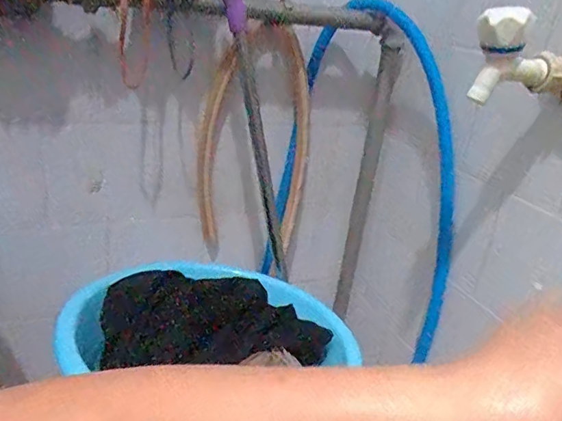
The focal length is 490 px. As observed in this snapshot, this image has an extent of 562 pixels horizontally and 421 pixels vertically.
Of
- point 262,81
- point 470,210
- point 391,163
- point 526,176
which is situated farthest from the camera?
point 391,163

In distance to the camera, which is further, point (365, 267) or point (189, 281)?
point (365, 267)

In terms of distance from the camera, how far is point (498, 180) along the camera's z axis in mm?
587

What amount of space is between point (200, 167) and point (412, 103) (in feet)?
1.119

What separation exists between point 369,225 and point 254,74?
1.092 ft

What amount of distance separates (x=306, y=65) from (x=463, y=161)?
0.267 m

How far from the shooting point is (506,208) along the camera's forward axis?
1.902 ft

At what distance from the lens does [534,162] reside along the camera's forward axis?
1.783 feet

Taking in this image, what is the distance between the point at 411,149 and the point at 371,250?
0.196m

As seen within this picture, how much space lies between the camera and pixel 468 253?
0.625 m

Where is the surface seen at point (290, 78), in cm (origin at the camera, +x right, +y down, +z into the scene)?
(1.4, -19.9, 73.5)

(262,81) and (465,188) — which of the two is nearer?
(465,188)

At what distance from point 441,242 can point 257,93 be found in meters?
0.337

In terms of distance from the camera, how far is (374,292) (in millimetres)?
880

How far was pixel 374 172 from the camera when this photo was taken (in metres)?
0.811

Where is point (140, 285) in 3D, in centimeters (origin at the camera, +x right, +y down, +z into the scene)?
(-17.3, 9.2, 60.3)

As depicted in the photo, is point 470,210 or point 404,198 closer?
point 470,210

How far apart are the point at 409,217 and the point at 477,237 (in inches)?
8.46

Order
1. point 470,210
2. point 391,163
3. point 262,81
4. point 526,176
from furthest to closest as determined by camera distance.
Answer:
point 391,163 → point 262,81 → point 470,210 → point 526,176

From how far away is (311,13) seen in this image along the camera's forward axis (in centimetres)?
67.2

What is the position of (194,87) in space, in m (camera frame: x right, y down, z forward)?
(-0.117, -0.167, 0.665)

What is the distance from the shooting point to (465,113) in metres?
0.610

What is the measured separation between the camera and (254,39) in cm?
65.2
